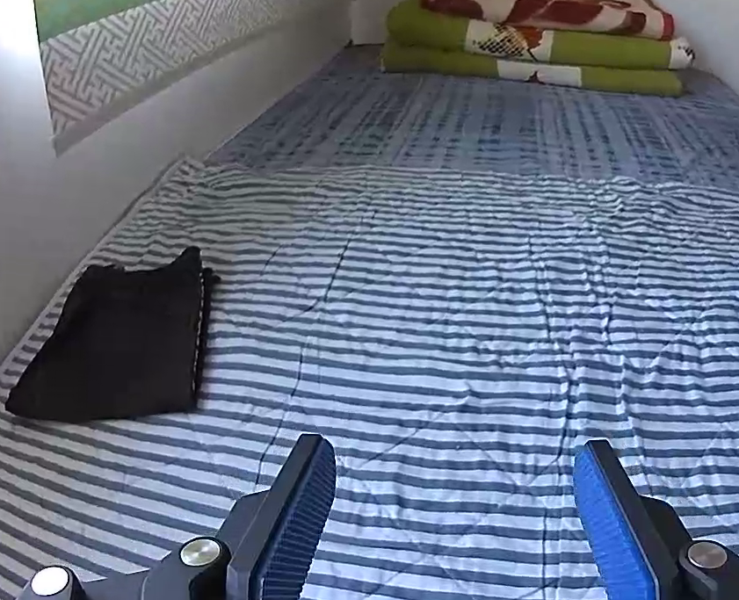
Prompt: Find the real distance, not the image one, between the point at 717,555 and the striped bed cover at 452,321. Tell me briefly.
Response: Around 55.6 centimetres.

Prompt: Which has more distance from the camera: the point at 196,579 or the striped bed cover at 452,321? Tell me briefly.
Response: The striped bed cover at 452,321 sits farther back.

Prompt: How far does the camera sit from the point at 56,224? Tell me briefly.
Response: I'd estimate 73.7 centimetres.

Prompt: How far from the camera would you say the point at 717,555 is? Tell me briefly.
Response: It's about 7.3 centimetres away.

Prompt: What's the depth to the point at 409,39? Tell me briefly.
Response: Its depth is about 153.2 centimetres.

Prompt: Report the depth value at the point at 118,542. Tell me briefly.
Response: Approximately 42.6 centimetres.

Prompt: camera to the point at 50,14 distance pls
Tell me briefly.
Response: Depth: 60.6 centimetres.

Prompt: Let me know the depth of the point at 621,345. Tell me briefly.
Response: Maybe 56.2 centimetres.

